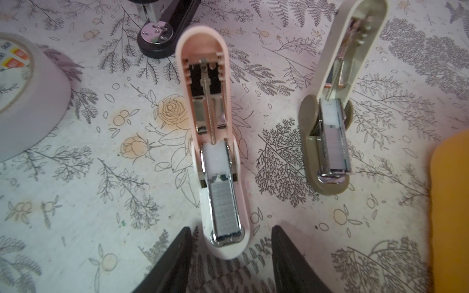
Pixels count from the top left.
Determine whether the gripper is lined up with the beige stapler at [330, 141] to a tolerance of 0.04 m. no
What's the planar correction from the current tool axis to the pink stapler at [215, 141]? left 0.8 cm, then up 4.3 cm
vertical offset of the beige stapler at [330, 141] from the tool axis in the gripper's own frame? up 3.8 cm
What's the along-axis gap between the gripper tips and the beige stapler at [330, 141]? about 3.6 cm
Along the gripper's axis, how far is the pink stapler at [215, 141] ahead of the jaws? about 2.8 cm
